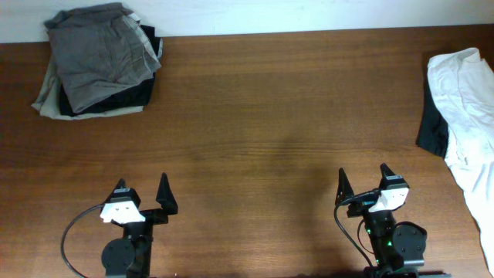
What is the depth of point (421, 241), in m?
0.60
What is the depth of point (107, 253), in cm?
59.4
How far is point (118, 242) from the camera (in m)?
0.60
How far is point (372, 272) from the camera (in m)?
0.67
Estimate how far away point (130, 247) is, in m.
0.60
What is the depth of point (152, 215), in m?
0.69
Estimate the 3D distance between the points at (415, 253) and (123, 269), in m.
0.49
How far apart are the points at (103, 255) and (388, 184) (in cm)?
58.7
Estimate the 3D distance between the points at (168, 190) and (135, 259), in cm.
18.1
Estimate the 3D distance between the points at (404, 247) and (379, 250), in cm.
8.6
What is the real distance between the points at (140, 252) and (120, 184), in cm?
19.0
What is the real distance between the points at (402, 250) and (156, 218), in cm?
45.7
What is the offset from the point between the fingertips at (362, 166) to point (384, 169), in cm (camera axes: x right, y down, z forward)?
4.8, 0.7, -0.3
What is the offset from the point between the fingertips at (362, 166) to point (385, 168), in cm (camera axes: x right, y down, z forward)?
4.8, 0.5, -0.7
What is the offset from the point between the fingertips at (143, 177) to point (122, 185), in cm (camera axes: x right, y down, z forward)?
-4.6, 1.9, 0.1
